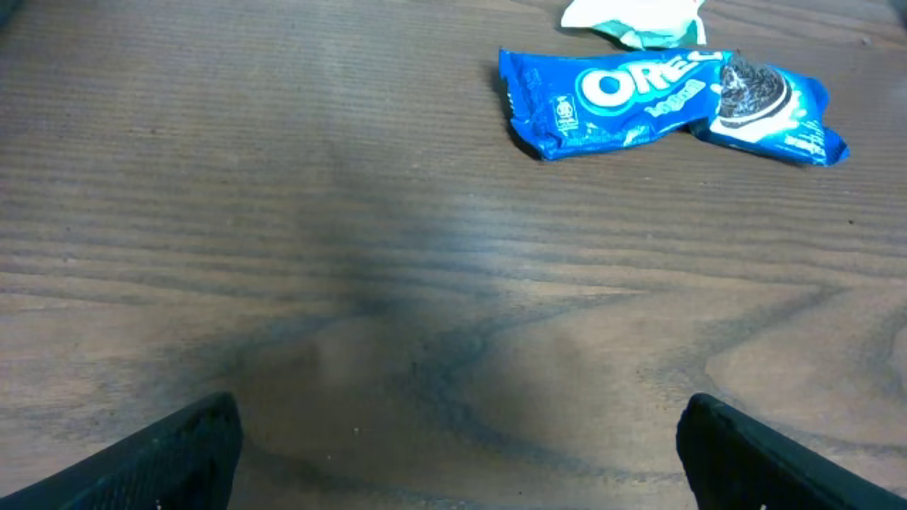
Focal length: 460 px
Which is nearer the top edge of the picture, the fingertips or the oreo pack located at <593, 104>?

the oreo pack located at <593, 104>

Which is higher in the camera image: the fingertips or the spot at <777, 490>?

the fingertips

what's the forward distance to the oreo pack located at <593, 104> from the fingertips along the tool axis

around 15.5 cm

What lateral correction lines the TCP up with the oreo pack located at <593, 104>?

right 6.5 cm

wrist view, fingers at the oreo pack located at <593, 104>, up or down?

up

